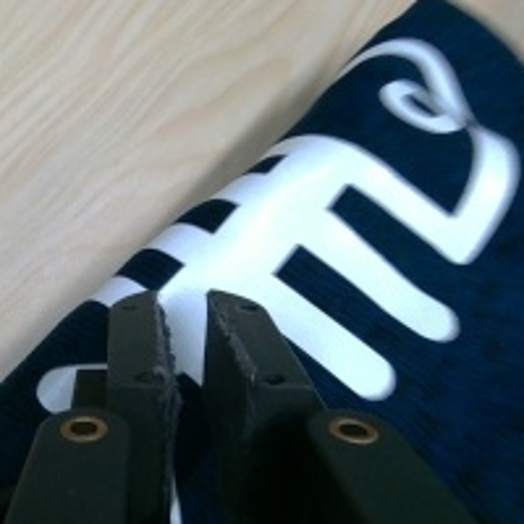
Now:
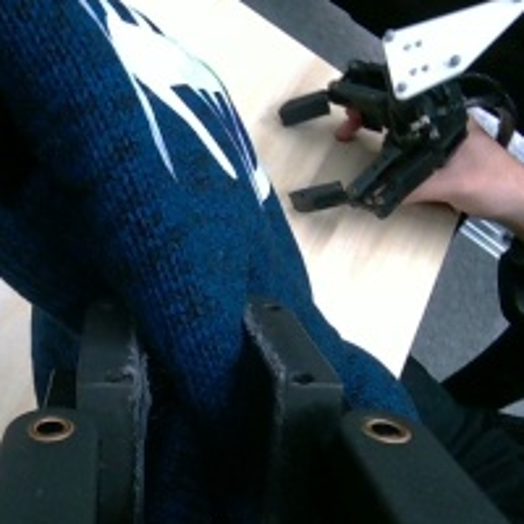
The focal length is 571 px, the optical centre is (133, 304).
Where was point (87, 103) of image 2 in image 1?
moved
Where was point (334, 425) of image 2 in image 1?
on the gripper
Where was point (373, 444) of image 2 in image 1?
on the gripper
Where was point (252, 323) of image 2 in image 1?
on the gripper
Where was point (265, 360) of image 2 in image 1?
on the gripper
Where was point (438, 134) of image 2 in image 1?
out of view
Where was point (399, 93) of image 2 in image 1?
out of view
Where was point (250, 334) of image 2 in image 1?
on the gripper
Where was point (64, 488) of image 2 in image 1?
on the gripper
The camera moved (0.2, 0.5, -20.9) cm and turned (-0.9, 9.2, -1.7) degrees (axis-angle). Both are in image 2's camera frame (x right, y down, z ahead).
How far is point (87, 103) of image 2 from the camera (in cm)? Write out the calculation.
In image 1: it moved, so can't triangulate
Depth ≈ 8.5 cm
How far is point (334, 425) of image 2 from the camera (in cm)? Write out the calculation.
In image 1: it moves with the camera, so can't triangulate
Depth ≈ 7.4 cm
